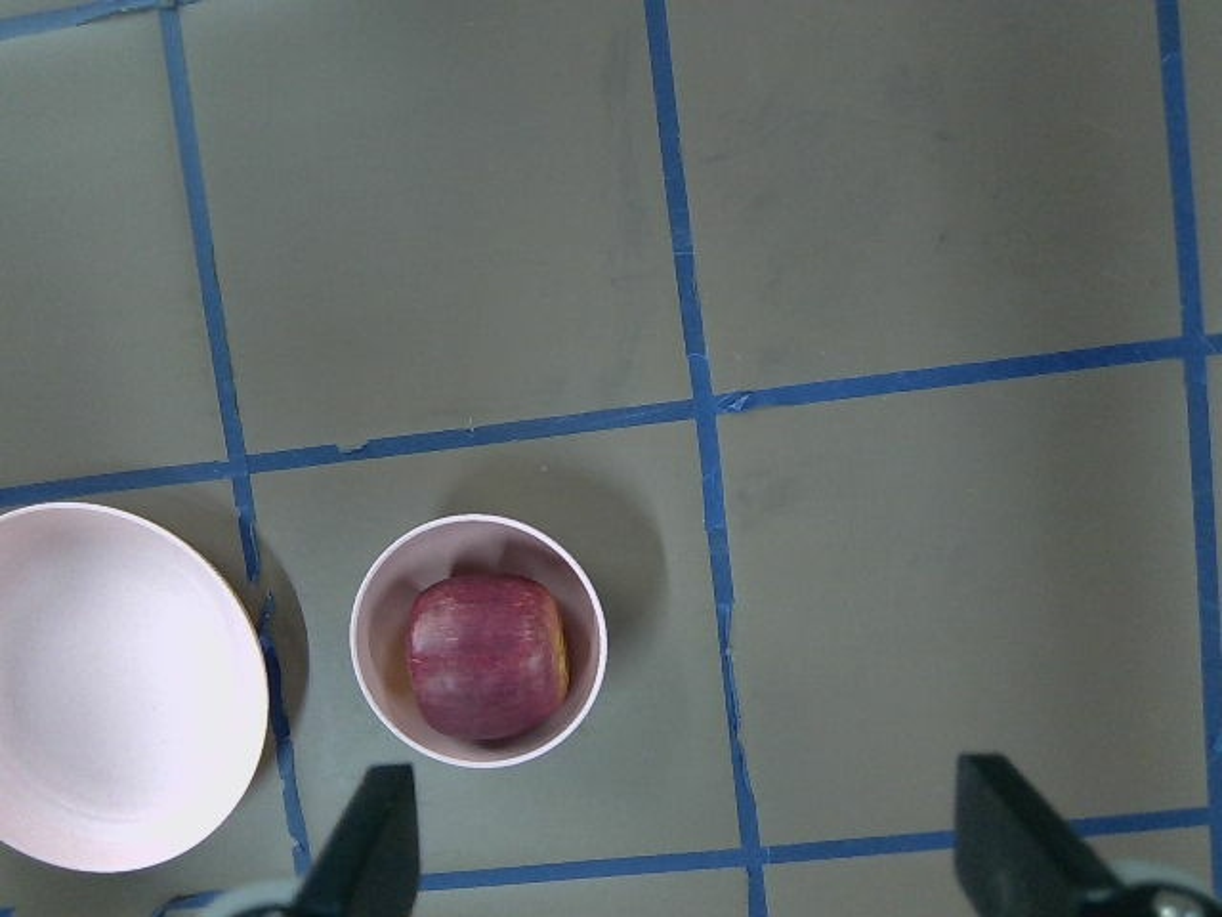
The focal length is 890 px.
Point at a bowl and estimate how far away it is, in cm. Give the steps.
Location: (478, 543)
Endpoints: (352, 640), (606, 640)
Apparent span = 606 − 352 = 254 px
Real span ≈ 12.0 cm
Distance = focal length × real span ÷ apparent span = 890 × 12.0 ÷ 254 = 42.0 cm
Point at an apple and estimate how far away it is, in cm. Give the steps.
Location: (485, 635)
Endpoints: (487, 575), (487, 740)
Apparent span = 740 − 575 = 165 px
Real span ≈ 7.7 cm
Distance = focal length × real span ÷ apparent span = 890 × 7.7 ÷ 165 = 41.5 cm
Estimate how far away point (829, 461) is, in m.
0.441
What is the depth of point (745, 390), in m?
0.441
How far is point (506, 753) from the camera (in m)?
0.417
